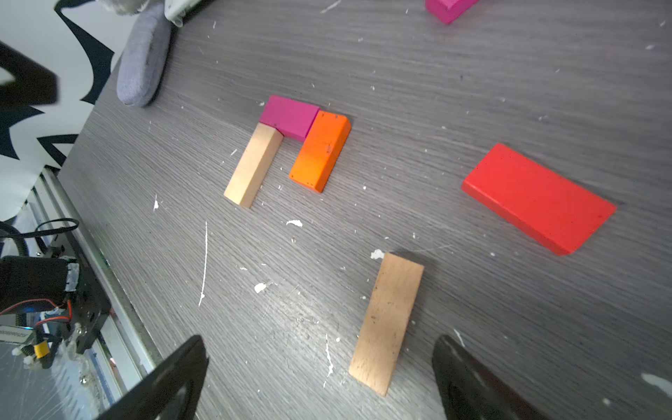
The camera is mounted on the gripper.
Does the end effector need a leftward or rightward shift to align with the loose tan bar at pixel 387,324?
right
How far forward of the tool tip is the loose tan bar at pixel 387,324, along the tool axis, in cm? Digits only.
3.6
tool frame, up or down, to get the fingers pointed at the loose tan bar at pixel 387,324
down
